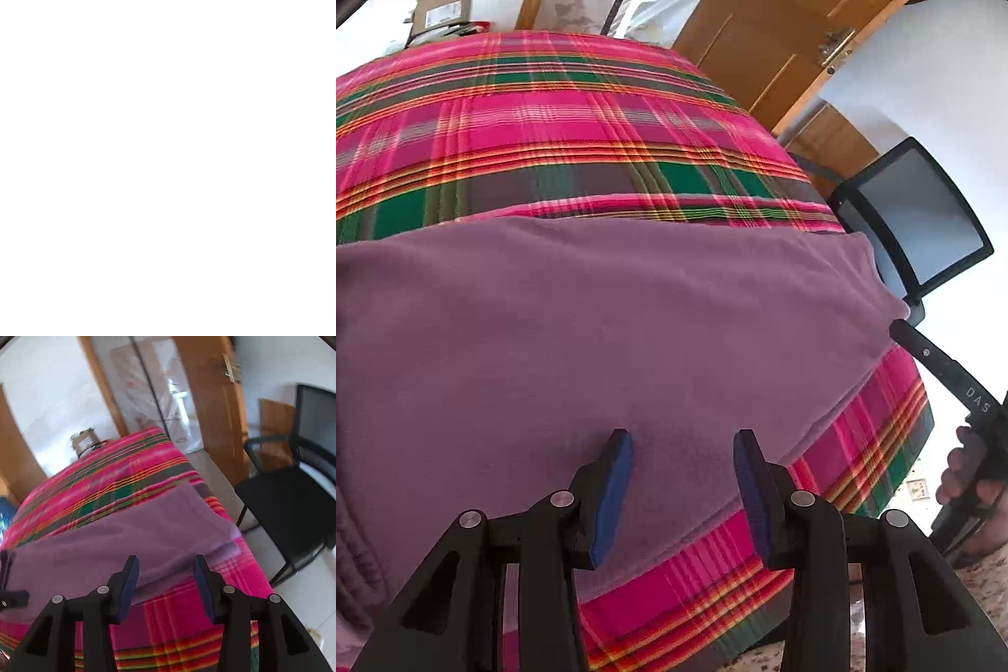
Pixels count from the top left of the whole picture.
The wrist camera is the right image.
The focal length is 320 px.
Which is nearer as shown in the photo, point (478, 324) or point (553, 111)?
point (478, 324)

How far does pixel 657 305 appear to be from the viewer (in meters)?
0.152

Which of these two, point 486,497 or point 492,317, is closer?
point 486,497

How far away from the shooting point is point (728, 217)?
22.3cm

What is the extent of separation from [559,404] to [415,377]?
6.1 cm

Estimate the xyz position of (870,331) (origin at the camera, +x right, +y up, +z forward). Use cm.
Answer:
(16.1, 0.6, 22.4)

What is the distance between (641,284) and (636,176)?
0.334ft

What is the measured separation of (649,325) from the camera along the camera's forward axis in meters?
0.146

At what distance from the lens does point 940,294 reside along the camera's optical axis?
707mm

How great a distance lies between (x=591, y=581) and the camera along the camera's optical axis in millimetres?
92

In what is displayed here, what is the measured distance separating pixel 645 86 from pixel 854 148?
2.946 ft

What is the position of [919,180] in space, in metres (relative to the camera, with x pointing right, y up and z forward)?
(0.717, 0.479, 0.645)

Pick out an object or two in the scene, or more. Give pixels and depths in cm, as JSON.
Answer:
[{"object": "plaid blanket", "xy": [544, 120], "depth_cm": 19.7}, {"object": "garment", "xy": [585, 331], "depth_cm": 13.2}]

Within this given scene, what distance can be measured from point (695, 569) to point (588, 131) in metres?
0.289

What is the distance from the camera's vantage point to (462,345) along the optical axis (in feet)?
0.348

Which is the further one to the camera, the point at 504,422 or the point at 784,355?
the point at 784,355

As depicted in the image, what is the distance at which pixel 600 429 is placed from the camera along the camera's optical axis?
0.391ft

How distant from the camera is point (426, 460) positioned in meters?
0.082
